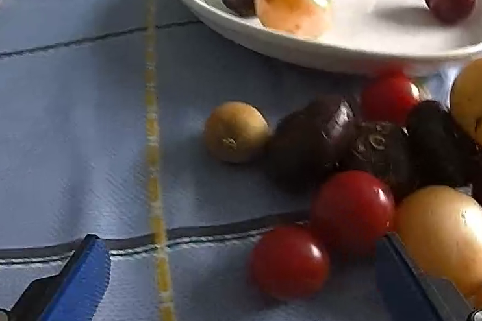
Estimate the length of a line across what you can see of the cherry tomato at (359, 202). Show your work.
Physical size ≈ 3.0 cm
Opposite edges: (327, 247), (377, 178)
Size in the image = sqrt((377 - 327)^2 + (247 - 178)^2) = 85 px
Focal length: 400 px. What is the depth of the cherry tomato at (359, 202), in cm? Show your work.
Distance from the camera = focal length * physical size / size in the image = 400 * 3.0 / 85 = 14.1 cm
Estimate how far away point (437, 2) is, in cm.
26.0
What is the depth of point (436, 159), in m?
0.149
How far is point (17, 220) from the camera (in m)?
0.159
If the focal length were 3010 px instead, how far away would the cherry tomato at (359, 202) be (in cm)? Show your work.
Distance from the camera = focal length * physical size / size in the image = 3010 * 3.0 / 85 = 106.2 cm
